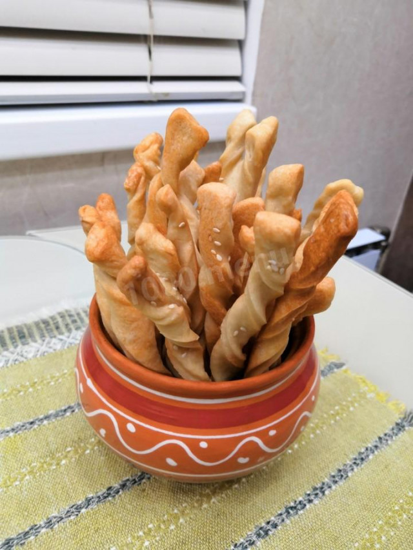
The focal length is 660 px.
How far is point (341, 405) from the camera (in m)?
0.51
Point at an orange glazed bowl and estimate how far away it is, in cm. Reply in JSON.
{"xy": [195, 410], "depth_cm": 37.6}
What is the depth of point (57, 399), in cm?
49.3
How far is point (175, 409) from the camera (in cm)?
37.7
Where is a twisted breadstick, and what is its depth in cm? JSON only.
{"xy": [305, 280], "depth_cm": 34.6}
